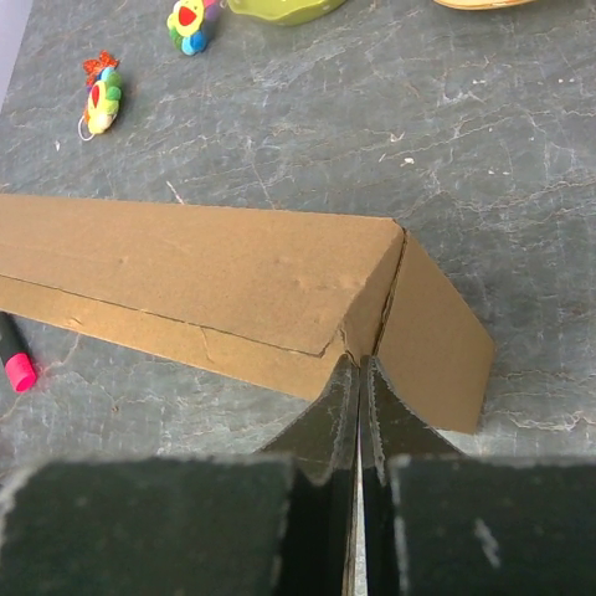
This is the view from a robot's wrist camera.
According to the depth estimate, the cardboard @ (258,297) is 6in from the camera.
